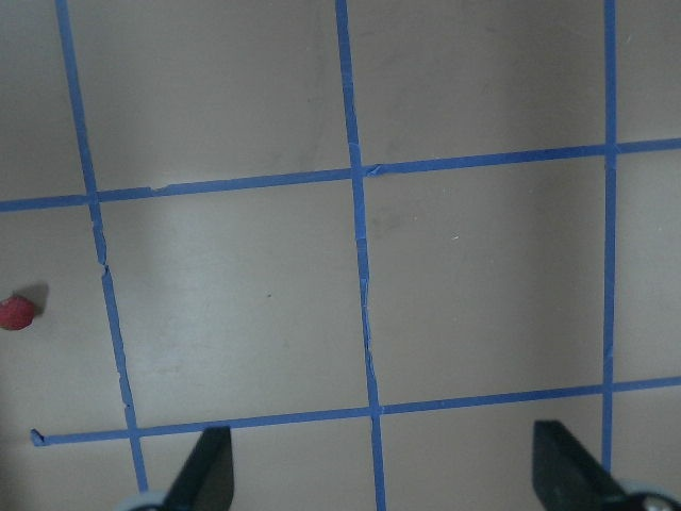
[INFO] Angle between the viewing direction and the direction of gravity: 9°
